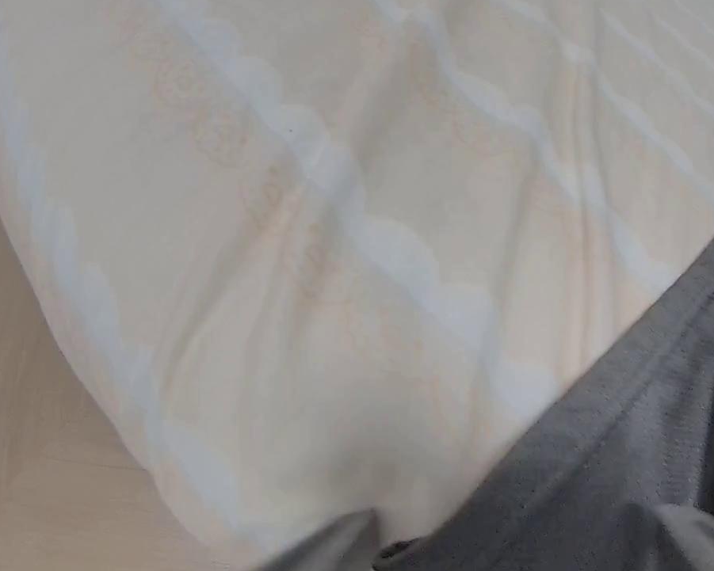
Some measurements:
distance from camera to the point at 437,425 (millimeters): 92
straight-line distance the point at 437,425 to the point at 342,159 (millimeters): 79
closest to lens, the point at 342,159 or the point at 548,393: point at 548,393
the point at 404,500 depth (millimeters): 86
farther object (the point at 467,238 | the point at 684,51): point at 684,51
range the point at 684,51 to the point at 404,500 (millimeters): 323
